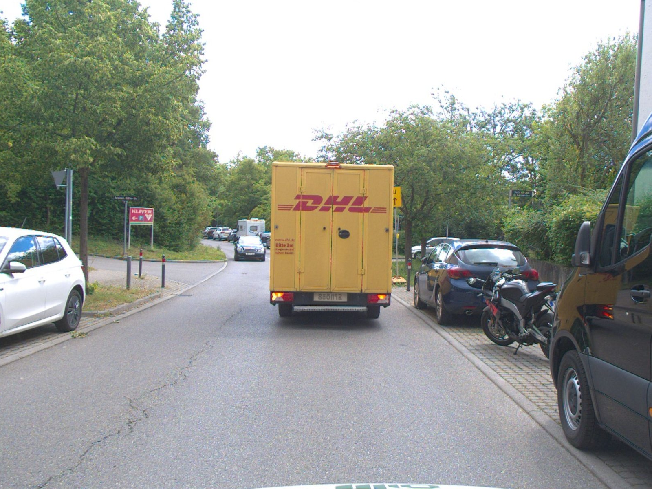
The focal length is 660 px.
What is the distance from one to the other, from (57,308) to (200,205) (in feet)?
96.2

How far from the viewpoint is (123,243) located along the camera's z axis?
34.2m

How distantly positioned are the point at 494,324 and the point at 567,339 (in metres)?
4.25

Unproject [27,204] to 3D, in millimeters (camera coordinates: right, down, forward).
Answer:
(-14586, -1860, 32803)

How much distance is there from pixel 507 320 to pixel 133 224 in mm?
27106

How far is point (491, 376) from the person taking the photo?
24.4 feet

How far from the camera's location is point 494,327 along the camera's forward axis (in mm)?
9455

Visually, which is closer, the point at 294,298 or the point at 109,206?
the point at 294,298

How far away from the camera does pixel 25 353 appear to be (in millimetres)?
8421

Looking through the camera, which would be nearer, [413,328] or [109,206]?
[413,328]

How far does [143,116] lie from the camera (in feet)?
41.8

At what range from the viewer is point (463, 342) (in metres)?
9.58

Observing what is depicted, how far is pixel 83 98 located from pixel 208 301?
17.1 feet

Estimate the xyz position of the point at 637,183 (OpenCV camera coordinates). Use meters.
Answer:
(1.99, -0.37, 4.11)

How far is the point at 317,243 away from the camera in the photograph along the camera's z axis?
1094 cm

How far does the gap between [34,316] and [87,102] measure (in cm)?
640

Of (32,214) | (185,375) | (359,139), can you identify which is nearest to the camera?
(185,375)

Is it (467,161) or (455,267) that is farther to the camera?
(467,161)

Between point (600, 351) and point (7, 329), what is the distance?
6.86 metres

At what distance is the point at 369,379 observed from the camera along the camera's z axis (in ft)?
23.4

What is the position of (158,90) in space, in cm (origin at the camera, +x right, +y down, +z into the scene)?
(-329, -290, 1308)

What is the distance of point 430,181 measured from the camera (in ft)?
73.8

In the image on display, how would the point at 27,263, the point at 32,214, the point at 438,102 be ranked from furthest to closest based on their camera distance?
the point at 438,102 > the point at 32,214 > the point at 27,263
